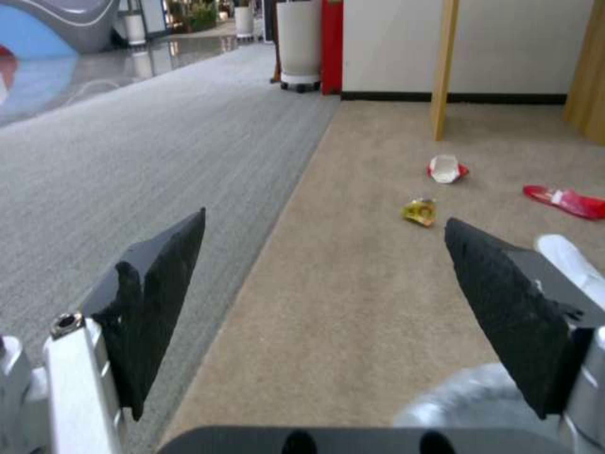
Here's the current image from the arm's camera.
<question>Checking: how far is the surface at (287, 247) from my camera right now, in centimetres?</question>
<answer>Approximately 88.0 centimetres.</answer>
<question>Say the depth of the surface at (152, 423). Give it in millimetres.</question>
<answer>Roughly 529 millimetres.</answer>
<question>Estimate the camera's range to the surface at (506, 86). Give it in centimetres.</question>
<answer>The camera is 183.0 centimetres from the surface at (506, 86).</answer>
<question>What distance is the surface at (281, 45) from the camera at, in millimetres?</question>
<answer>It's roughly 2320 millimetres from the lens.</answer>
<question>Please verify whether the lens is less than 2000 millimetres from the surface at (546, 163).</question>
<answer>yep</answer>
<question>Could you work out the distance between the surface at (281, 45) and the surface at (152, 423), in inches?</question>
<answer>Around 87.0 inches.</answer>
